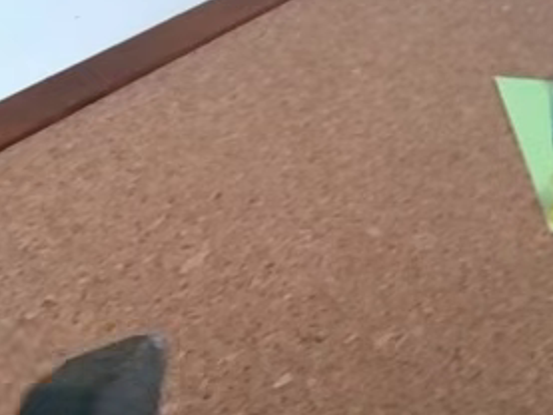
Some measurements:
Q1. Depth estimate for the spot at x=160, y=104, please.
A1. Approx. 0.241 metres

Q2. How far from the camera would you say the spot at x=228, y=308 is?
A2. Approx. 0.178 metres

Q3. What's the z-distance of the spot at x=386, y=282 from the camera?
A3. Approx. 0.186 metres

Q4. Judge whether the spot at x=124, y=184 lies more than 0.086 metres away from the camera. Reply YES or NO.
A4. YES

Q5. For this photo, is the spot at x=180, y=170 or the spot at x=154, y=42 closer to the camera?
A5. The spot at x=180, y=170

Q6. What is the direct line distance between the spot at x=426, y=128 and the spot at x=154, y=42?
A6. Approx. 0.093 metres

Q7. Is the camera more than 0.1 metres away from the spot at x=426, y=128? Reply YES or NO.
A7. YES

